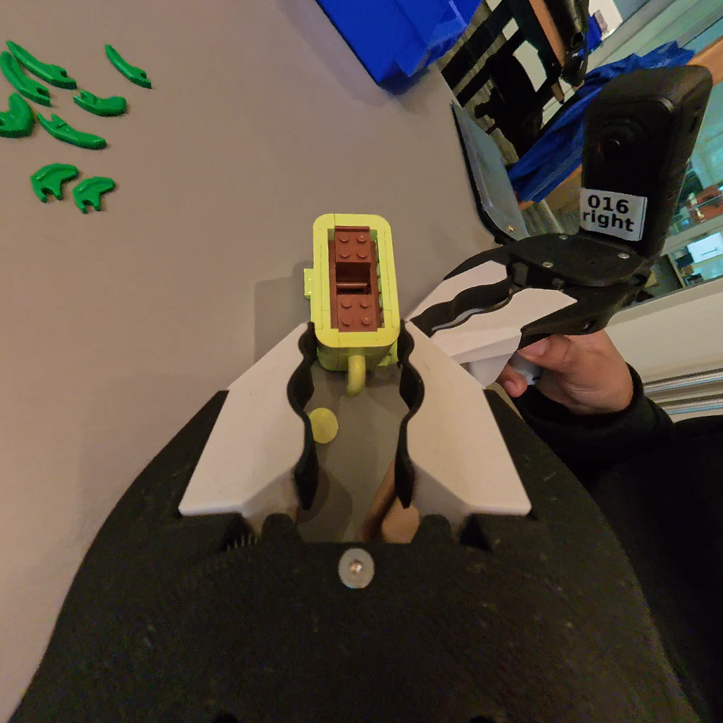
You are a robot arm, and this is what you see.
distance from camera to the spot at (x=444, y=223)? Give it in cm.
Around 30 centimetres.
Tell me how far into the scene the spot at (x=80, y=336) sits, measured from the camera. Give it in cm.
Around 10 centimetres.
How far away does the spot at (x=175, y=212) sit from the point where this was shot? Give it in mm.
Around 137 millimetres.
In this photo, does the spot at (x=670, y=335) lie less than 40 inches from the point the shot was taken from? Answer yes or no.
No.
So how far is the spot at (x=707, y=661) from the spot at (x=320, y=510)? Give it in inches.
Around 8 inches.
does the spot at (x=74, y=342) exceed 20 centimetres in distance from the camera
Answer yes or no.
No.
